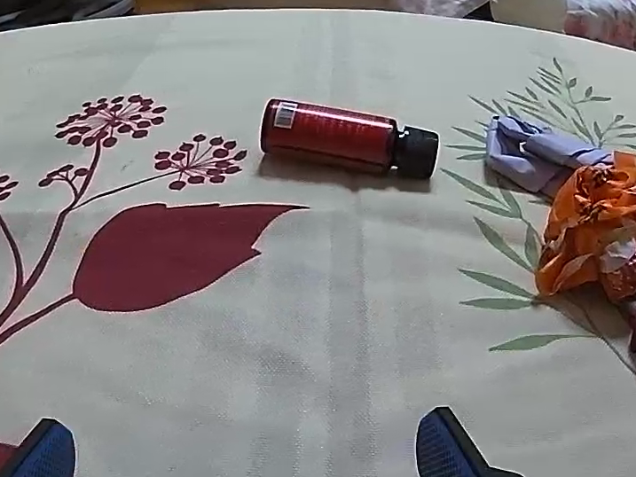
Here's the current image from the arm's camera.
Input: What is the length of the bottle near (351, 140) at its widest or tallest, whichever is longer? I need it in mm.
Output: I'd guess 70mm.
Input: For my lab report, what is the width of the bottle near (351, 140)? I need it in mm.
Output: About 23mm.
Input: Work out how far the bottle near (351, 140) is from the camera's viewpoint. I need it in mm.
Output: Maybe 204mm.
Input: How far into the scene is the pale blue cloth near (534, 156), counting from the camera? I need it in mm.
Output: About 203mm from the camera.
